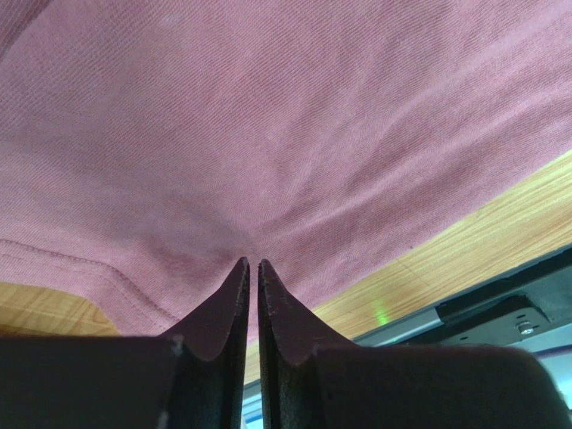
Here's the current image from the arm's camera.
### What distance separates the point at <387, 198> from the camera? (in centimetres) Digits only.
14.1

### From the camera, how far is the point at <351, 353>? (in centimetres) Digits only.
3.3

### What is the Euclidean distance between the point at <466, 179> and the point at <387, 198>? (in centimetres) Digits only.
2.7

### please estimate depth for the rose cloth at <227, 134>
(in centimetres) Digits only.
10.5

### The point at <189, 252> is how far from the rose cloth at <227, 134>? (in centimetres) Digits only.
5.8

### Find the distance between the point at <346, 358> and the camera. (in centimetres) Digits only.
3.2

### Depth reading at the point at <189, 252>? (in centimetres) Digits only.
14.5

